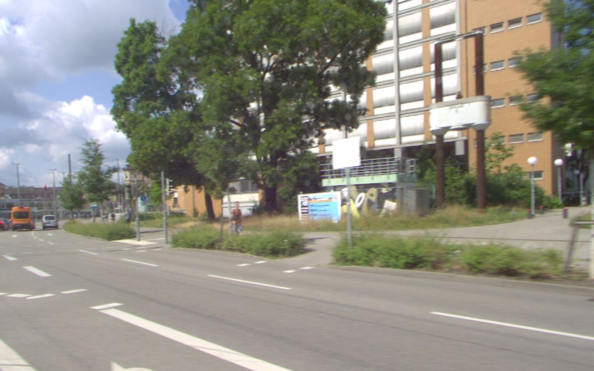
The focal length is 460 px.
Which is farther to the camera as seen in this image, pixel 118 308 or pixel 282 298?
pixel 282 298

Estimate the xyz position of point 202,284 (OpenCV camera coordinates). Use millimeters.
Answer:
(-2087, 2088, 9804)

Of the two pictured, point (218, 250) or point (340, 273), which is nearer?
point (340, 273)

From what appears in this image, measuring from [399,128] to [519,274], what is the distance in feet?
148

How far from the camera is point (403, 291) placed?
8.73 metres

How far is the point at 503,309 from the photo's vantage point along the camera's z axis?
705 centimetres

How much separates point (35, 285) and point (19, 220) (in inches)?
1928

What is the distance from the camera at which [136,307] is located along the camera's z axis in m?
7.33

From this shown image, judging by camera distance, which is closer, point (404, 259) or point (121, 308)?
point (121, 308)

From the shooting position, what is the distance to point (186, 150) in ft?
103

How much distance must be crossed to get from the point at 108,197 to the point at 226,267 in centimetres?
2261

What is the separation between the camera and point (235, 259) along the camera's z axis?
49.1 ft

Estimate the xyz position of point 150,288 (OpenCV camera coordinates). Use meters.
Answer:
(-3.09, 2.07, 9.26)

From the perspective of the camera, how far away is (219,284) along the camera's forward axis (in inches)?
381

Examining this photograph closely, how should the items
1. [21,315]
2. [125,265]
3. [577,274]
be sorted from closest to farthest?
[21,315] < [577,274] < [125,265]

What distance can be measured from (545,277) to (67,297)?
9140 millimetres

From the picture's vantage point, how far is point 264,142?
30.8m

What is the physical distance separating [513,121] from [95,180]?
3914cm

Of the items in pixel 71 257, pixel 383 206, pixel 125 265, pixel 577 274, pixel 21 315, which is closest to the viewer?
pixel 21 315

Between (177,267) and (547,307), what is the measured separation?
9.26 metres

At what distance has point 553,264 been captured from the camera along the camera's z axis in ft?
31.6

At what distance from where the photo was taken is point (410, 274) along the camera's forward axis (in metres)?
10.4

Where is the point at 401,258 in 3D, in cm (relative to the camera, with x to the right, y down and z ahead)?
(253, 171, 1112)
